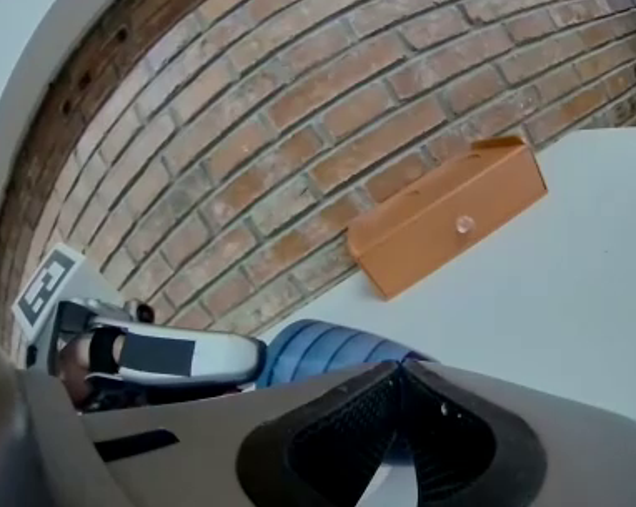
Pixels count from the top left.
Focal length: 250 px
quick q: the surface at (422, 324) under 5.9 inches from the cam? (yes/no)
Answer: no
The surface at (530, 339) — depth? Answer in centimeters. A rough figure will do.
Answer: 12 centimeters
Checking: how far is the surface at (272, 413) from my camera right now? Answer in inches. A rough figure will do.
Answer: 3 inches
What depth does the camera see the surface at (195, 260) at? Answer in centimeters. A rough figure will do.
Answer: 46 centimeters
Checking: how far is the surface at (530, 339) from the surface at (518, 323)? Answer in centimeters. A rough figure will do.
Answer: 2 centimeters
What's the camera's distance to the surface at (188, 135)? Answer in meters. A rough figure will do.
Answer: 0.39 meters
